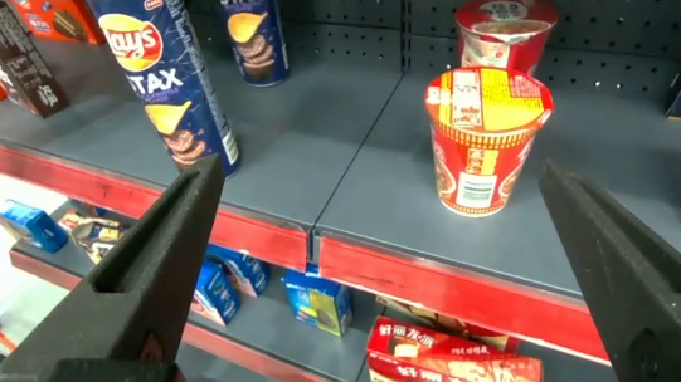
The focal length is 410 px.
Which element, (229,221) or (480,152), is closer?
(480,152)

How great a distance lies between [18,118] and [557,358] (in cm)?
88.1

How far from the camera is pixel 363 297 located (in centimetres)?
78.3

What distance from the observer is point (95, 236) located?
0.78 m

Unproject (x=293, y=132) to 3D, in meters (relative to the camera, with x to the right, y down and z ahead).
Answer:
(-0.055, -0.070, 0.498)

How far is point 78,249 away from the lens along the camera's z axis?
95.7 cm

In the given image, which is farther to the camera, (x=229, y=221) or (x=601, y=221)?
(x=229, y=221)

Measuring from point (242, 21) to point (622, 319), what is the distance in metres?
0.52

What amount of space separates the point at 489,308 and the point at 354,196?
0.16m

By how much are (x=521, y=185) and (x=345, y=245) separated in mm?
181

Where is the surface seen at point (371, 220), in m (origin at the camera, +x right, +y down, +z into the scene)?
(0.030, 0.027, 0.389)

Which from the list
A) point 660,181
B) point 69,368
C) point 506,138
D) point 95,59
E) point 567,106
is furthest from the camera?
point 95,59

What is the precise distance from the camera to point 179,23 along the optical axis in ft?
1.12

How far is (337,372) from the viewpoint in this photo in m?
0.71

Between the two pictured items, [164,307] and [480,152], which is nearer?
[164,307]

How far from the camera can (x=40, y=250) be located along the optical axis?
969 millimetres

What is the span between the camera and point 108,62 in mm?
689

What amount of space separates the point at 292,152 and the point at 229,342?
0.47 meters

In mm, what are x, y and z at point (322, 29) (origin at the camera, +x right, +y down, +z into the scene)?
(-24, -227, 579)

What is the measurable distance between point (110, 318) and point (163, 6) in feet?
1.03

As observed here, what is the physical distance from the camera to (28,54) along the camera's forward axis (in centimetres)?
54.5

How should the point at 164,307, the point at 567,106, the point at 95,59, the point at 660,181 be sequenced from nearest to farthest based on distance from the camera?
the point at 164,307 → the point at 660,181 → the point at 567,106 → the point at 95,59

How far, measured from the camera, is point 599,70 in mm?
487
